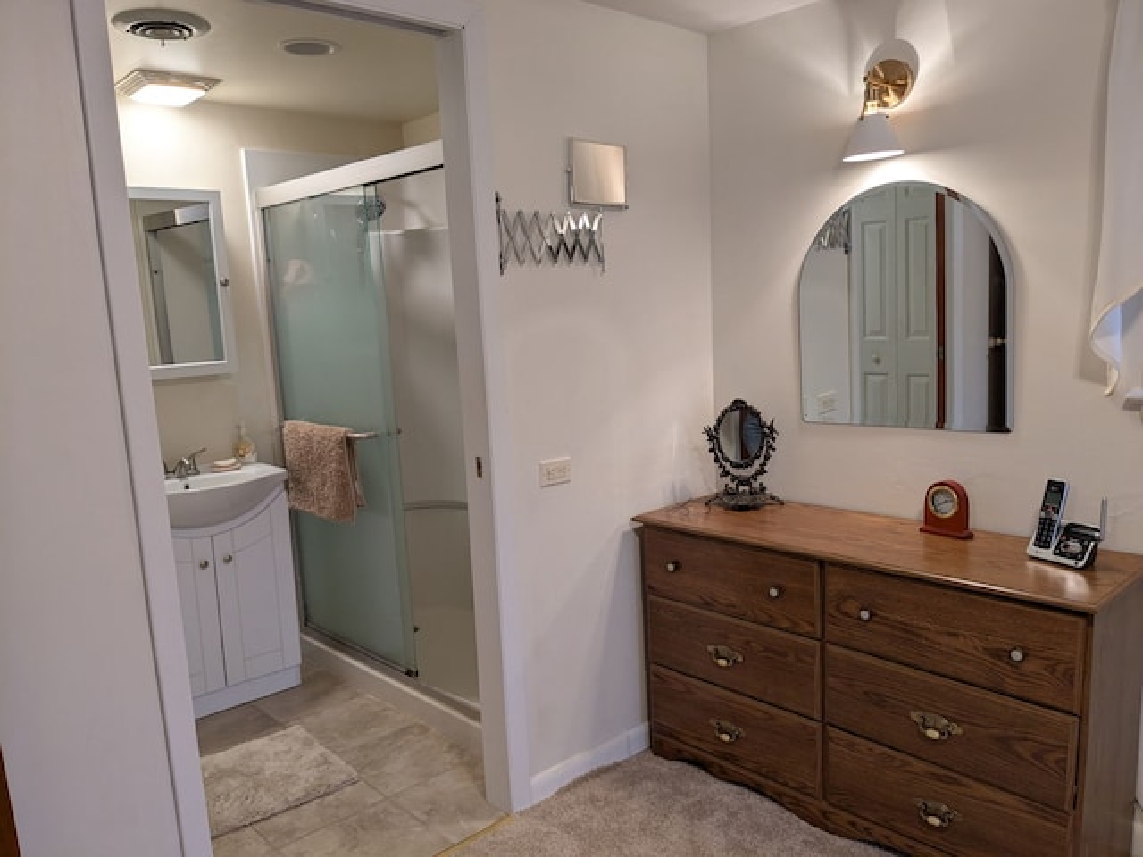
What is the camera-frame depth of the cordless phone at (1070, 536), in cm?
210.5
